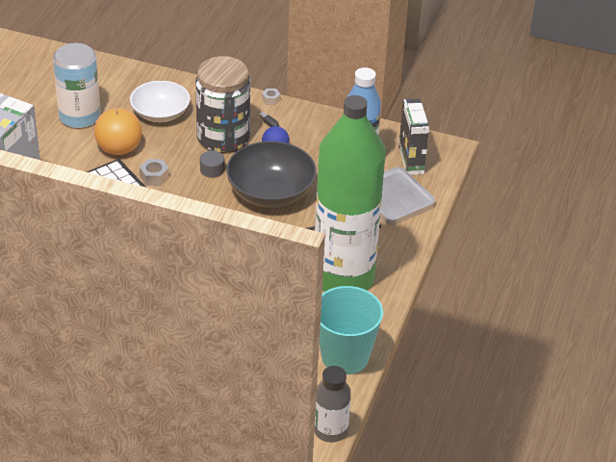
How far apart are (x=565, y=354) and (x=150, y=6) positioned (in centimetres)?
153.8

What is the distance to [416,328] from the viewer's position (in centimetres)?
316.7

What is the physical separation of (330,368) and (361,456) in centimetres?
105.8

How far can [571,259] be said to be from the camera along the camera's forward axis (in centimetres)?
333.7

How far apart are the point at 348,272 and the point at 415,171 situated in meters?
0.292

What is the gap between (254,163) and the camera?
2310 mm

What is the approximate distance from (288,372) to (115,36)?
249.9 cm

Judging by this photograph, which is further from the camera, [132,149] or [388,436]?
[388,436]

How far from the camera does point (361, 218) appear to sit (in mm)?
2030

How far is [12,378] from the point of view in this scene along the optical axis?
1.689 metres

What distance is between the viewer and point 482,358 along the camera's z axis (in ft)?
10.205

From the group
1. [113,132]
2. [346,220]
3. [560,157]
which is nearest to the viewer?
[346,220]

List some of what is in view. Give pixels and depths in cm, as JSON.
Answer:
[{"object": "bottle", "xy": [332, 405], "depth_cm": 188.8}, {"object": "jar", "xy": [222, 104], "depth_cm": 228.2}]

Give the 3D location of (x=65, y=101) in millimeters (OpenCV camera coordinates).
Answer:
(-374, -200, 2347)

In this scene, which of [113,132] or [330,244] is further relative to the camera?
[113,132]

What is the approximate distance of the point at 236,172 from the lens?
228.5 cm

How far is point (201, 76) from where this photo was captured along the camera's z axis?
7.472ft

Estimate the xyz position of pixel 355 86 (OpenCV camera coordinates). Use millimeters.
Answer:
(70, -214, 2244)
